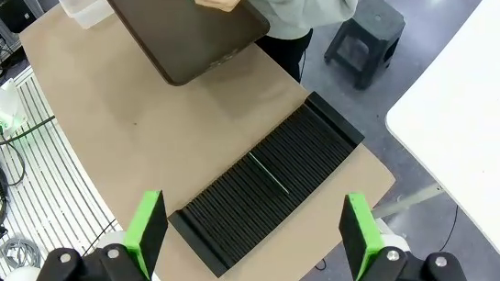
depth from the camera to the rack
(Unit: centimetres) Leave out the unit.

74.8

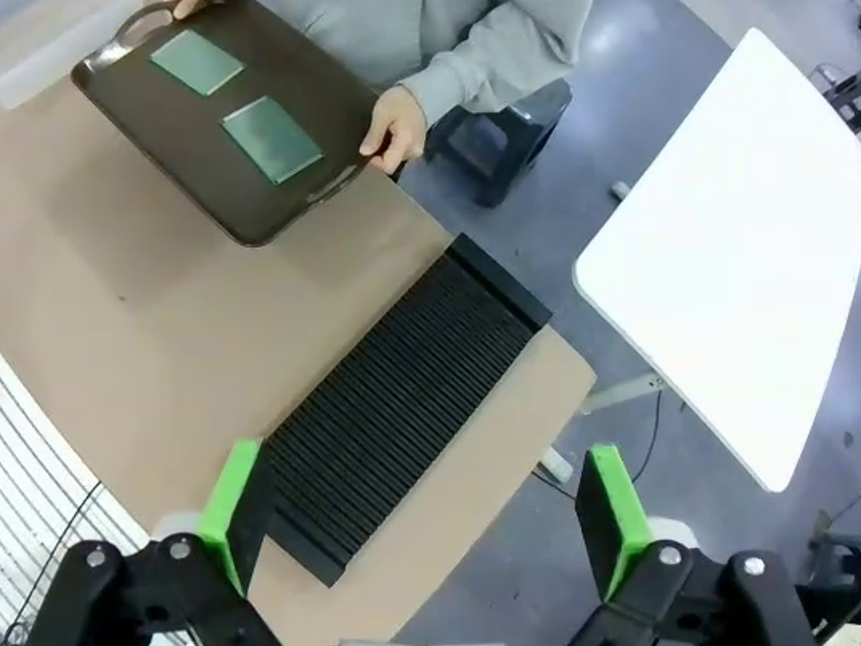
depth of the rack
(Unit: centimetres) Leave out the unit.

74.1

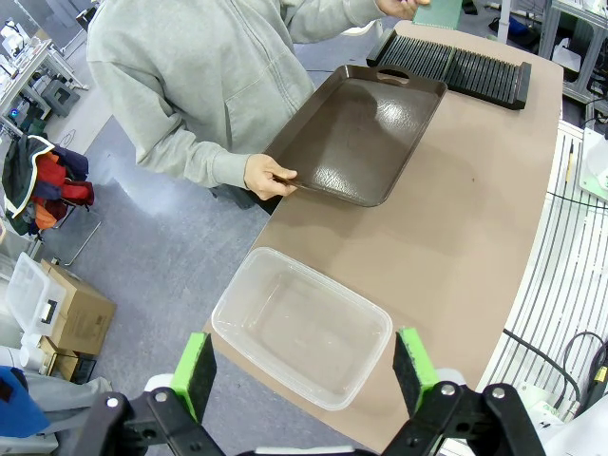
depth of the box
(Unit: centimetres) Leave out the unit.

72.5

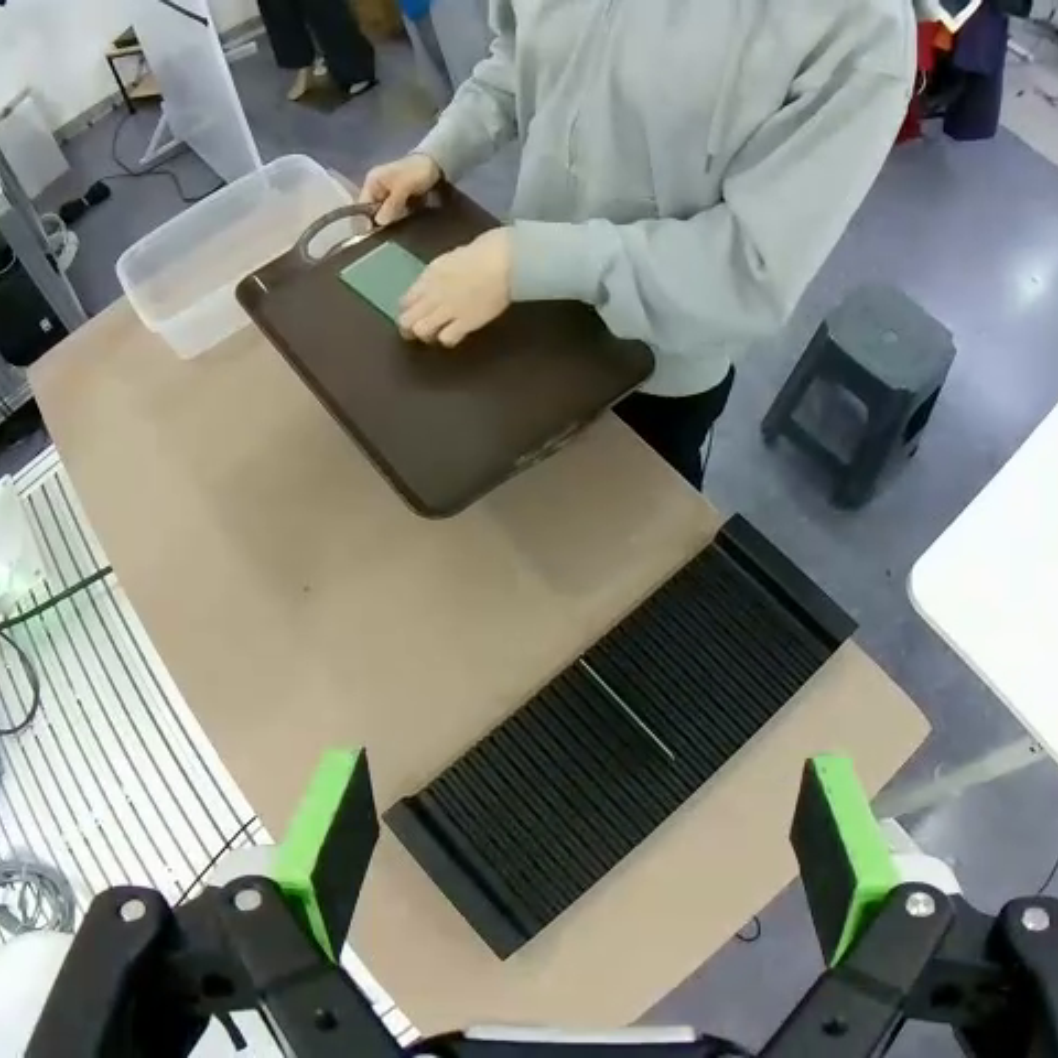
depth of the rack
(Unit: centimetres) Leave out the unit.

72.1

